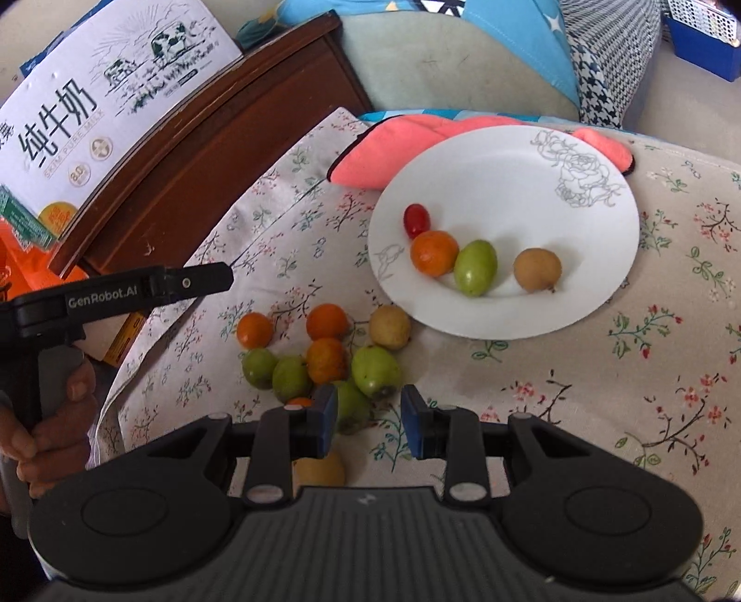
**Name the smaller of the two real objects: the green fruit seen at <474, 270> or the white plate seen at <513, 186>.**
green fruit

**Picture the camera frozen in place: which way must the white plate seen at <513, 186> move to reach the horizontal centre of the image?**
left

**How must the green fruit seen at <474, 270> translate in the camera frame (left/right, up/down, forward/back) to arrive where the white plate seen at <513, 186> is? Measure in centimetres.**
5.0 to the right, 7.3 up, 4.3 forward

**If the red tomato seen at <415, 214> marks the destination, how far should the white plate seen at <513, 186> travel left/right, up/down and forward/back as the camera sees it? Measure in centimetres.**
7.8 to the left, 2.6 down, 0.6 forward

